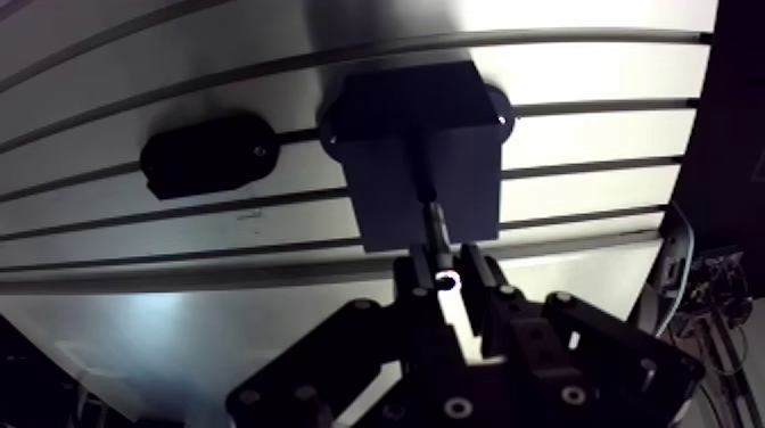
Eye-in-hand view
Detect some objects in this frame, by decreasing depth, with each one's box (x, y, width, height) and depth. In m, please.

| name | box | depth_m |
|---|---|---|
| black plastic part | [140, 114, 140, 85] | 0.266 |
| black plastic part | [320, 61, 195, 191] | 0.191 |

